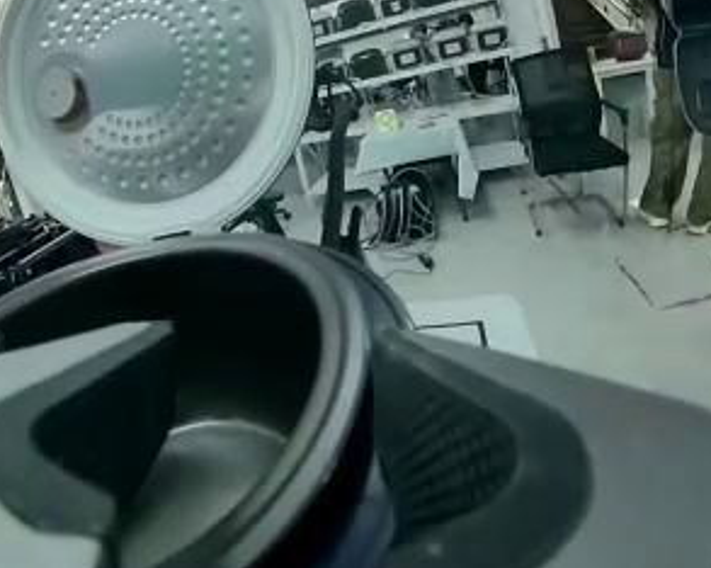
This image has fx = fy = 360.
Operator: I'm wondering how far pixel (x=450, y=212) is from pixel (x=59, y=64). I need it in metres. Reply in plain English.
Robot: The vector from pixel (x=59, y=64) to pixel (x=450, y=212) has a length of 2.57 metres.
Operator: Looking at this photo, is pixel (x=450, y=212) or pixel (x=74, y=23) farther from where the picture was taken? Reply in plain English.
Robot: For pixel (x=450, y=212) versus pixel (x=74, y=23), the deeper object is pixel (x=450, y=212).
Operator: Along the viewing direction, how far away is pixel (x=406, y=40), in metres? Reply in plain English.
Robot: The scene depth at pixel (x=406, y=40) is 2.51 metres.
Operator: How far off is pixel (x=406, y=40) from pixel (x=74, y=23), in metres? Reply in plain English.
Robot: The real-world distance between pixel (x=74, y=23) and pixel (x=406, y=40) is approximately 2.98 metres.
